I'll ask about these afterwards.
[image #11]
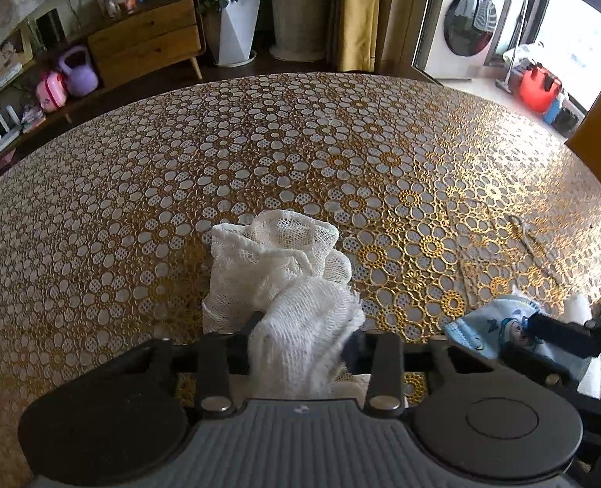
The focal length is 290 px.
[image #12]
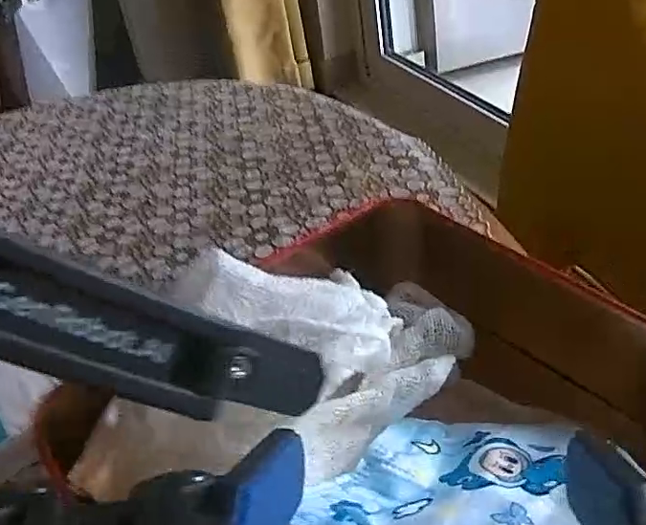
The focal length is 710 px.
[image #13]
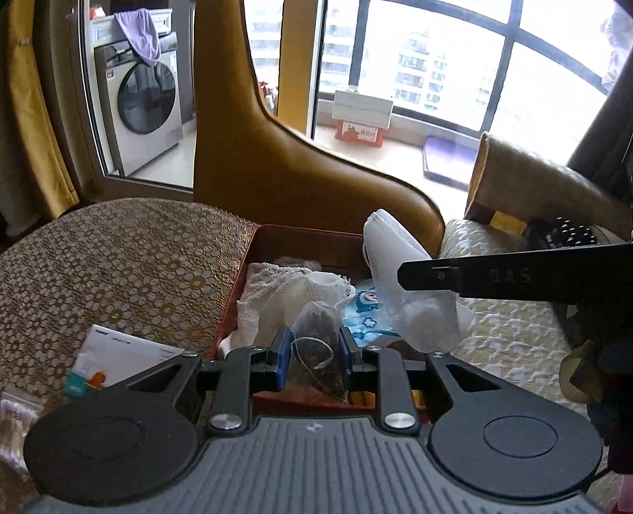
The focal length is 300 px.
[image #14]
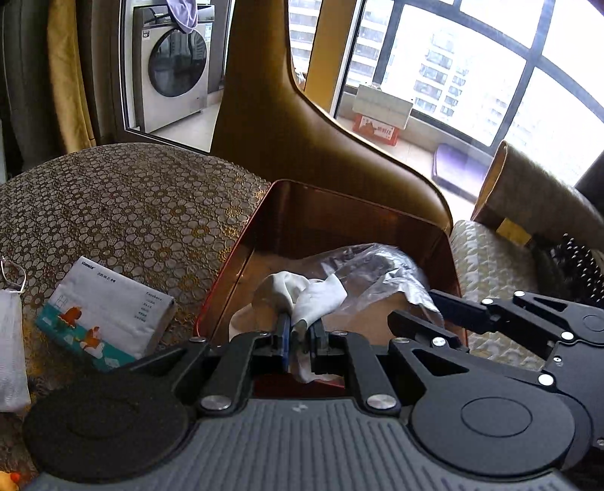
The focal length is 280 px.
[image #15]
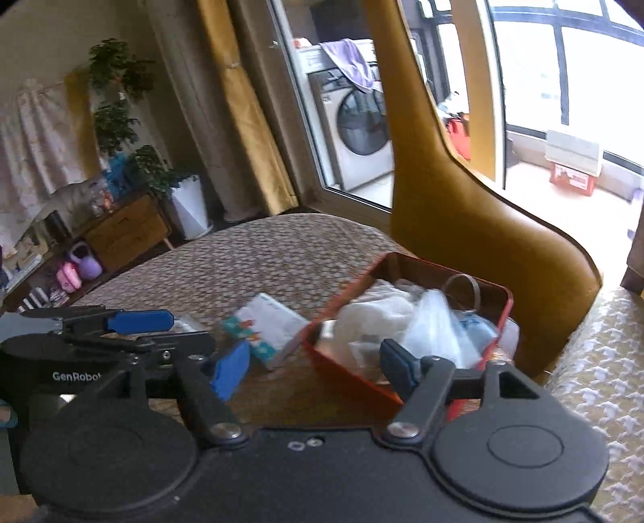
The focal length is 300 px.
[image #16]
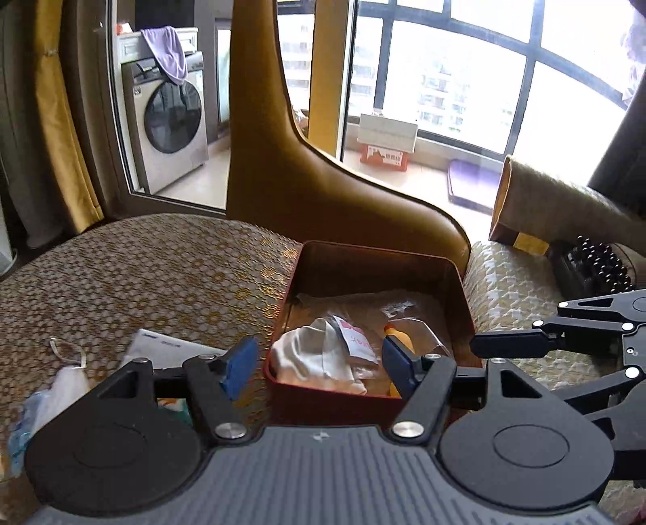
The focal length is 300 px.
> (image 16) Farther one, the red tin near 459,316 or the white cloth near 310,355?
red tin
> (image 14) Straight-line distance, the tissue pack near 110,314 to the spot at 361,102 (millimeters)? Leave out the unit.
2039
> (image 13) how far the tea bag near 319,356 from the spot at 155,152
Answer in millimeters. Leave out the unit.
1943
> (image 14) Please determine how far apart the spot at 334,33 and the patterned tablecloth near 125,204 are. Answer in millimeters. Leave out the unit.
691
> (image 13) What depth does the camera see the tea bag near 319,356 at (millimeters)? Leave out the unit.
142
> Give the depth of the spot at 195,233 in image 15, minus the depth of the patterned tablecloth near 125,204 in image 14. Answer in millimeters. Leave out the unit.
1605
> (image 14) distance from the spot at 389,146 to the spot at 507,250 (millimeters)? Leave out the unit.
1632
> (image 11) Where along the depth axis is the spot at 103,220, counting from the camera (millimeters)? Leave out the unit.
211
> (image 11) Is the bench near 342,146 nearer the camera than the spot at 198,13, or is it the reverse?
bench near 342,146
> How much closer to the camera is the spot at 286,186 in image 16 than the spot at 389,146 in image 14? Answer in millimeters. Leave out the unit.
1205
